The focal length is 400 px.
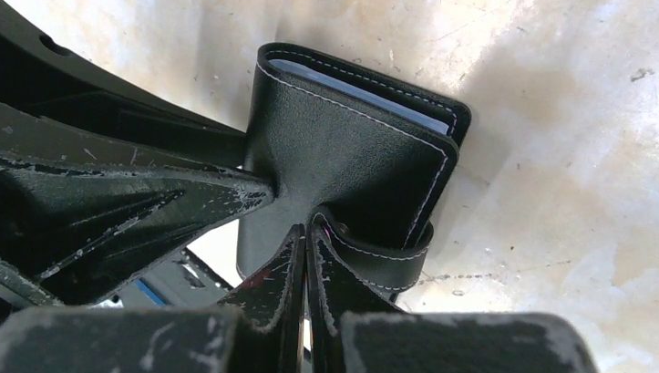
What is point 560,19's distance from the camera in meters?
0.099

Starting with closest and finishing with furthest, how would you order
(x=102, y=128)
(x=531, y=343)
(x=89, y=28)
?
(x=531, y=343) < (x=102, y=128) < (x=89, y=28)

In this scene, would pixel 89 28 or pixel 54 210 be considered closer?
pixel 54 210

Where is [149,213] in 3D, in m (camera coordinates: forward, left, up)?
(0.127, 0.059, -0.009)

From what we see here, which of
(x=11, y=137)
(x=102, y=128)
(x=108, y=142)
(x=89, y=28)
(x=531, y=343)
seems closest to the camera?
(x=531, y=343)

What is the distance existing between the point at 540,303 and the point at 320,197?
0.270 feet

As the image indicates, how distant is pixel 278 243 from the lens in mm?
167

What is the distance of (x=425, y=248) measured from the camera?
13.3 cm

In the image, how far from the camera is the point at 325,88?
12.7 cm

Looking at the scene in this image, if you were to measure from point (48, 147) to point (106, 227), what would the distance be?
0.117 ft

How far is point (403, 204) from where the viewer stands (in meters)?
0.127

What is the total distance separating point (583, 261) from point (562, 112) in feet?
0.153

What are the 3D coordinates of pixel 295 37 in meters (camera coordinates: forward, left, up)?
(0.140, 0.012, 0.053)

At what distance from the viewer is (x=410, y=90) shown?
12.4 cm

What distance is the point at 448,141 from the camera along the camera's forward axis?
0.371 feet

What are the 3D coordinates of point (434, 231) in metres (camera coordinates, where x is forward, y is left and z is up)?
(0.143, -0.038, -0.016)

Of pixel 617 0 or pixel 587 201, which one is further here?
pixel 587 201

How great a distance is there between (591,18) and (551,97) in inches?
0.80

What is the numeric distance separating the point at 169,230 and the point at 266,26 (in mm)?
82

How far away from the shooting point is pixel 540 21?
0.101 m

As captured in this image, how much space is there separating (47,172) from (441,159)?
0.104 meters

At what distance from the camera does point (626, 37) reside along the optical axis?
0.309ft

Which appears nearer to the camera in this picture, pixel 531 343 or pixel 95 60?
pixel 531 343
